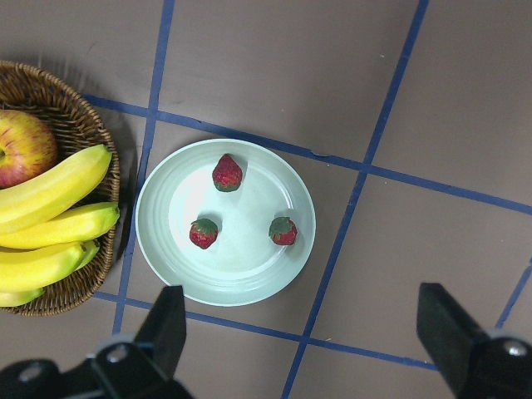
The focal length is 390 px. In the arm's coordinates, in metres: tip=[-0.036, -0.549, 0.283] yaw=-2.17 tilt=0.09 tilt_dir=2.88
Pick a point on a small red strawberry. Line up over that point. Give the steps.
Small red strawberry: at (228, 172)
Going straight down, the gripper lands at: (281, 165)
Error right in the picture ≈ -0.055 m
Error up in the picture ≈ -0.005 m
Picture right, in the arm's axes = (cos(yaw), sin(yaw)) = (cos(-2.17), sin(-2.17)) = (-0.564, -0.826)
Picture up, in the arm's axes = (-sin(yaw), cos(yaw)) = (0.826, -0.564)
Move = error right · picture right + error up · picture up = -0.055 · (-0.564, -0.826) + (-0.005) · (0.826, -0.564) = (0.027, 0.048) m
Goal = tip + move = (-0.036, -0.549) + (0.027, 0.048) = (-0.009, -0.501) m
Distance to move = √(0.027² + 0.048²) = 0.055 m
Lined up before moving (within 0.02 m)? 0.055 ≥ 0.02, so no
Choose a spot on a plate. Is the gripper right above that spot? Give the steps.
Plate: at (243, 269)
Going straight down, the gripper lands at: (281, 165)
Error right in the picture ≈ -0.046 m
Error up in the picture ≈ -0.129 m
Picture right, in the arm's axes = (cos(yaw), sin(yaw)) = (cos(-2.17), sin(-2.17)) = (-0.564, -0.826)
Picture up, in the arm's axes = (-sin(yaw), cos(yaw)) = (0.826, -0.564)
Move = error right · picture right + error up · picture up = -0.046 · (-0.564, -0.826) + (-0.129) · (0.826, -0.564) = (-0.081, 0.111) m
Goal = tip + move = (-0.036, -0.549) + (-0.081, 0.111) = (-0.117, -0.438) m
Distance to move = √((-0.081)² + 0.111²) = 0.137 m
Lined up (within 0.02 m)? 0.137 ≥ 0.02, so no
